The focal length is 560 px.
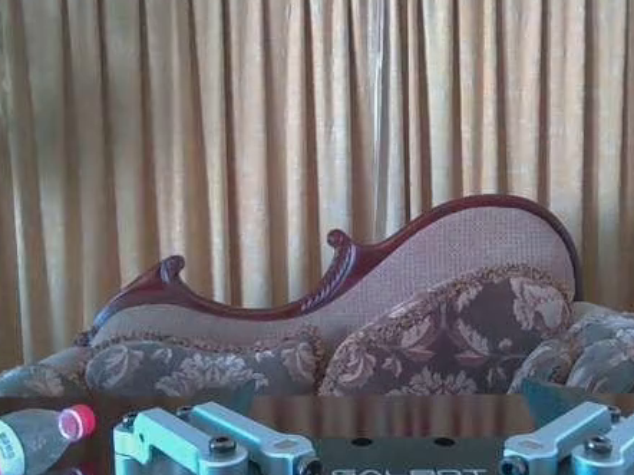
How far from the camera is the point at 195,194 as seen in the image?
2.484 metres

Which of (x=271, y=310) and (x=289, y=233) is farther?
(x=289, y=233)

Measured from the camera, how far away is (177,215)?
248.8 cm

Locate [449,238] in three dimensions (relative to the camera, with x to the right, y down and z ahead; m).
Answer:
(0.436, 0.005, 1.814)

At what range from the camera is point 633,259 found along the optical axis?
7.625 ft

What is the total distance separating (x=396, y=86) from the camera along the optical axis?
2.371 meters

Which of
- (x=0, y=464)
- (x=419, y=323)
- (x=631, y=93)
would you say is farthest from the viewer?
(x=631, y=93)

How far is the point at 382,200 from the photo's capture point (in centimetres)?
238.9

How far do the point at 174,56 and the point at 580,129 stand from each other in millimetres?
1754

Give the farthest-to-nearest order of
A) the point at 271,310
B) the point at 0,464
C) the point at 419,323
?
the point at 271,310 > the point at 419,323 > the point at 0,464

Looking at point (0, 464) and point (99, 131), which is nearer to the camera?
point (0, 464)

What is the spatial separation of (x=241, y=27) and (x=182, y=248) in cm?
97.1

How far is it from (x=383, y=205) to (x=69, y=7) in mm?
1573

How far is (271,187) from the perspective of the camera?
243.9 cm

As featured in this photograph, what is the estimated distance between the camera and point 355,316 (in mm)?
1826

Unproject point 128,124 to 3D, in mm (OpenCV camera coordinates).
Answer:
(-805, -486, 2498)

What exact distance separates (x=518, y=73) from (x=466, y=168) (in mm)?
454

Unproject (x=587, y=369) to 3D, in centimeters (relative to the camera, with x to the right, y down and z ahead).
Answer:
(55.5, 27.1, 109.9)

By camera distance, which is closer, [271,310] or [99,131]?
[271,310]

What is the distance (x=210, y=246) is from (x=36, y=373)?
0.986 meters

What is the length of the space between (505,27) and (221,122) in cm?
127.2

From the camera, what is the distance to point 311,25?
2392 millimetres

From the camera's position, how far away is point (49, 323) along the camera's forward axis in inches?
101.18
